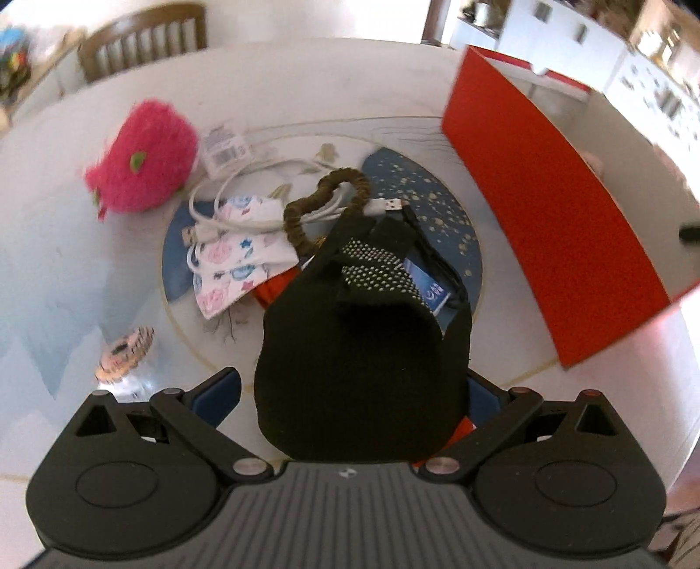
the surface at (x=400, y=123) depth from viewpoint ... 32.3cm.
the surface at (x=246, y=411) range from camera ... 17.4cm.
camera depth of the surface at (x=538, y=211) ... 20.2cm.
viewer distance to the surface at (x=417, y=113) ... 33.9cm.
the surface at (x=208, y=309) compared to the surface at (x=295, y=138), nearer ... The surface at (x=208, y=309).
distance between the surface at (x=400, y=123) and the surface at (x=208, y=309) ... 27.8cm.
